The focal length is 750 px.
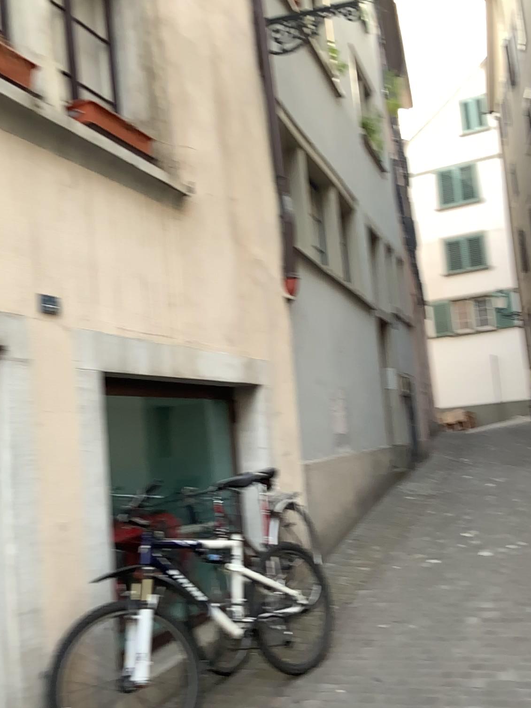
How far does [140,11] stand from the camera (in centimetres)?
451

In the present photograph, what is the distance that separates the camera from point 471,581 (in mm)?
4908

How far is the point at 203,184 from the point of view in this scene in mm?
4637

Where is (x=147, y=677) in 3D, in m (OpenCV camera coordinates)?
(-0.54, 1.48, 3.40)

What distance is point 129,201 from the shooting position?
12.8 ft

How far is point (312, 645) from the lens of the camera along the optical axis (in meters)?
3.87

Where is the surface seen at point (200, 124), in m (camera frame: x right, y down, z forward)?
(-0.41, -1.44, 4.73)

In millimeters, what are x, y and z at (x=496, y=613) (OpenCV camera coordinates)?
(1326, 1494, 4241)

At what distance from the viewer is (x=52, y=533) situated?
9.91 feet

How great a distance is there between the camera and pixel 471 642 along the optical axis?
3.85 meters

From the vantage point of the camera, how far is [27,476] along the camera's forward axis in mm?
2936

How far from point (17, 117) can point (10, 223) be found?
465 millimetres

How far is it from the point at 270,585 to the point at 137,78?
9.58 ft

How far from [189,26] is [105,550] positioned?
10.9ft

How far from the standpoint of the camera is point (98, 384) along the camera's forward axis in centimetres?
361

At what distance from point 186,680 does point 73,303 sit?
1775 mm

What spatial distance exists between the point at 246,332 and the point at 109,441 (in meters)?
1.13
